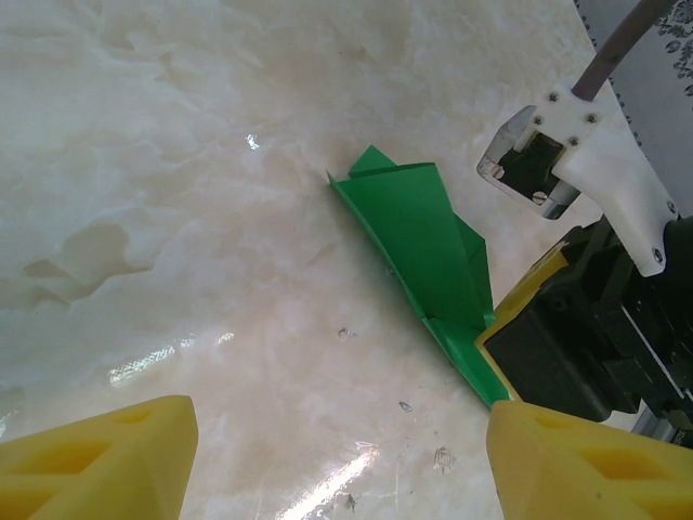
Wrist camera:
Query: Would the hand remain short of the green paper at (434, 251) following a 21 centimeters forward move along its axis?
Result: No.
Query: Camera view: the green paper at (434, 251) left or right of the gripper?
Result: Right, I think.
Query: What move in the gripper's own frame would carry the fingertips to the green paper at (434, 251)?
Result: Move the gripper 4.9 centimeters to the right, 2.2 centimeters down and 13.7 centimeters forward.
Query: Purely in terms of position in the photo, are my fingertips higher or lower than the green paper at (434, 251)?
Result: In the photo, the fingertips appear lower than the green paper at (434, 251).
